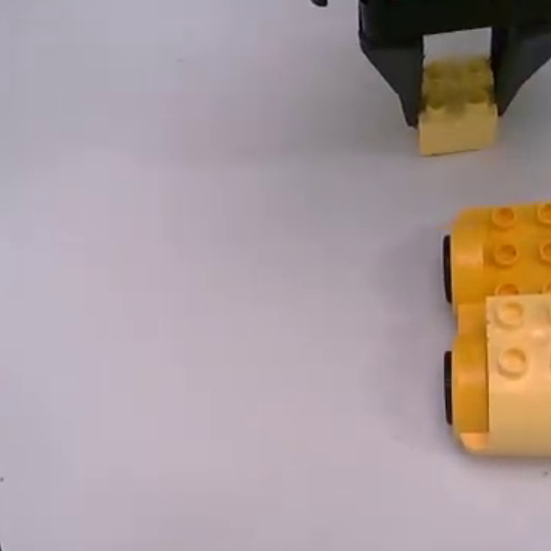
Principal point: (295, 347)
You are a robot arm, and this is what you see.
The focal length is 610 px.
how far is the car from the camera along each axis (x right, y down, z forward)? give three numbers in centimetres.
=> (7.7, -0.5, 19.0)
